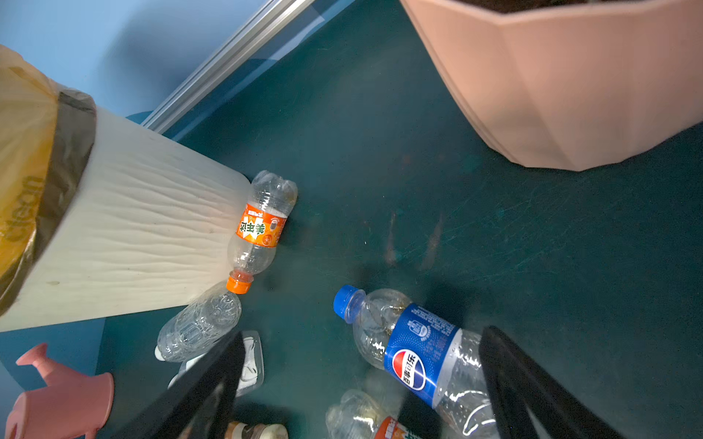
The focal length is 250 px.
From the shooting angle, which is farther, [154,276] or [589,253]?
[154,276]

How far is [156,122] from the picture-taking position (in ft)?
1.666

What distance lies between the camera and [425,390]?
18.4 centimetres

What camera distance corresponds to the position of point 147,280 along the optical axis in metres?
0.291

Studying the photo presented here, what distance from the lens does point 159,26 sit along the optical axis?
15.21 inches

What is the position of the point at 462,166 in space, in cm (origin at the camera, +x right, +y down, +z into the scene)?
(11.3, -5.1, 24.9)

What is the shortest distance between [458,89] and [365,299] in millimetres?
181

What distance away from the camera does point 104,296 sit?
0.269 meters

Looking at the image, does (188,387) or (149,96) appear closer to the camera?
(188,387)

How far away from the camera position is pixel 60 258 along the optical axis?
223 mm

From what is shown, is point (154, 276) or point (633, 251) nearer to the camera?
point (633, 251)

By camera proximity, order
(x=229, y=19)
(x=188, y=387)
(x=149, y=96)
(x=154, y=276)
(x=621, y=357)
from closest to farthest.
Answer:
1. (x=188, y=387)
2. (x=621, y=357)
3. (x=154, y=276)
4. (x=229, y=19)
5. (x=149, y=96)

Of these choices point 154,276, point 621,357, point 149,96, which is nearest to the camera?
point 621,357

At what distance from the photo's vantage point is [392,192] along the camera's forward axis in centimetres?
28.6

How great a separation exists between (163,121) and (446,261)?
60.3cm

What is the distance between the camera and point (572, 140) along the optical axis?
0.432 ft

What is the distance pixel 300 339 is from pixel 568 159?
1.025ft

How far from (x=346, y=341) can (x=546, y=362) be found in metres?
0.179

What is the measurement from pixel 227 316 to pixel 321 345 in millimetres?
149

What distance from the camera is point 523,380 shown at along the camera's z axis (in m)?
0.074

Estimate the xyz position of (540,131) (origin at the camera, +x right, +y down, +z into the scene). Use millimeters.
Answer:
(103, -45, 131)

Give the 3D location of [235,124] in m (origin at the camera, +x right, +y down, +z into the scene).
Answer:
(-0.238, -0.184, 0.498)

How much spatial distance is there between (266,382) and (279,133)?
34.5 centimetres
